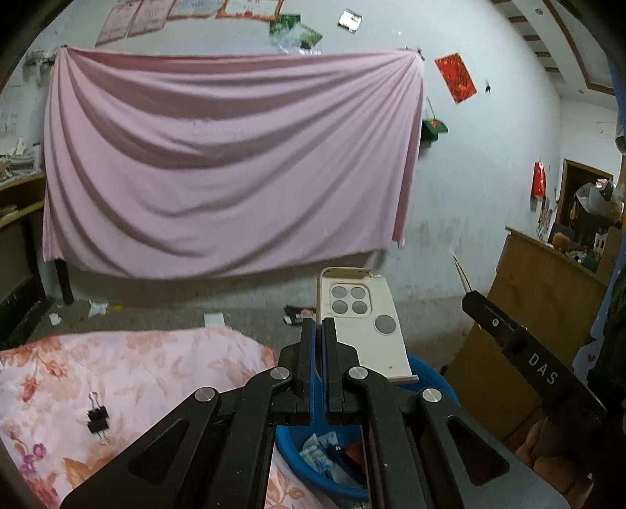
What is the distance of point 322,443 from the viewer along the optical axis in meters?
0.411

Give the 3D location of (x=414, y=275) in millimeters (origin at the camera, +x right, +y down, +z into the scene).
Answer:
(633, 75, 1434)

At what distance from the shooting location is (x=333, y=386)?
7.5cm

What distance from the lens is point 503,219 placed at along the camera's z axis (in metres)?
1.559

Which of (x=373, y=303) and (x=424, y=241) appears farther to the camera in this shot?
(x=424, y=241)

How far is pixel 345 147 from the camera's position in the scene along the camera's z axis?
94.0 centimetres

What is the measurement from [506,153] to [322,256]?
1.753 meters

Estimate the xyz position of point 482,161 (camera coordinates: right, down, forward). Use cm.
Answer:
(116.6, -70.8, 125.8)

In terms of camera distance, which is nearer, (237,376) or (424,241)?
(237,376)

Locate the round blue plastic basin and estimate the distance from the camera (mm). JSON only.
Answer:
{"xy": [427, 376], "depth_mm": 327}

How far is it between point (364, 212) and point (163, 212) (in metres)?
0.866

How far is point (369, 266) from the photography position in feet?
4.233

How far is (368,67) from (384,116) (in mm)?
262

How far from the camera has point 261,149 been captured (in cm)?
85.2

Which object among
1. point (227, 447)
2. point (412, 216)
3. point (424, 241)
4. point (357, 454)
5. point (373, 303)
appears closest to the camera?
point (227, 447)

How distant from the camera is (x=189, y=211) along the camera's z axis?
83.7 centimetres

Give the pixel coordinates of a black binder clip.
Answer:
[97,419]

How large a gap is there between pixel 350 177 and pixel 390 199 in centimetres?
22.8

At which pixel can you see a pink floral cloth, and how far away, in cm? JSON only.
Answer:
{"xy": [129, 376], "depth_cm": 19.3}

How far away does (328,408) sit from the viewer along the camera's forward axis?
0.067 m
